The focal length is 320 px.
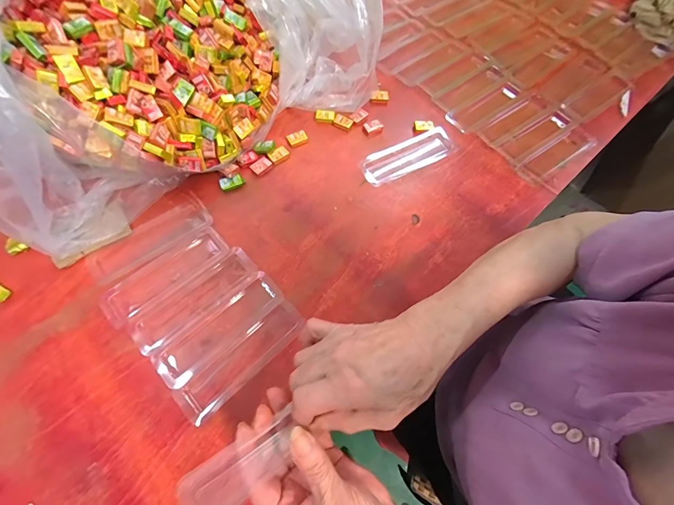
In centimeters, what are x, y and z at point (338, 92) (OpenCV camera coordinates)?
(0.2, -23.7, 47.4)

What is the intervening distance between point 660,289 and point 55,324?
543mm

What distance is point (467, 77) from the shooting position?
0.503 m

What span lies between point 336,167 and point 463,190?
0.170m

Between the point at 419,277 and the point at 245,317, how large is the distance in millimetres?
200

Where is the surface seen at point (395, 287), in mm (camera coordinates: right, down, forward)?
(67, 40, 366)

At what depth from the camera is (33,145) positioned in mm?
259

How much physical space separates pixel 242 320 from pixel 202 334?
0.139 ft

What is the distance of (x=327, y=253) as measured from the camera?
0.379m

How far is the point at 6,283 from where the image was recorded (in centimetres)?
34.8

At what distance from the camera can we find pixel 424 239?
0.391 meters

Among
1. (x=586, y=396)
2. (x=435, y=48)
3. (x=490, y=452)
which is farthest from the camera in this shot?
(x=435, y=48)

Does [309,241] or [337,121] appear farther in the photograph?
[337,121]

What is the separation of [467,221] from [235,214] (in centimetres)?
28.8

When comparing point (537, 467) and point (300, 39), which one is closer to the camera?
point (537, 467)

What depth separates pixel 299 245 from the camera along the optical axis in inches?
15.05

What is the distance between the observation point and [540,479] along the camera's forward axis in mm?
253

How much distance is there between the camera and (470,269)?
304mm

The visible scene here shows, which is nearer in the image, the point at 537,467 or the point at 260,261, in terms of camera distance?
the point at 537,467

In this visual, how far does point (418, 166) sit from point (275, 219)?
0.200 meters

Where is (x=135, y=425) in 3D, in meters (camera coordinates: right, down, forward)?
(-0.190, 0.163, 0.302)

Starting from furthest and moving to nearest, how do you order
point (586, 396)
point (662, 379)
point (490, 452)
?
point (490, 452) → point (586, 396) → point (662, 379)

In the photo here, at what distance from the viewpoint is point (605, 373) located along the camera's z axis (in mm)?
246
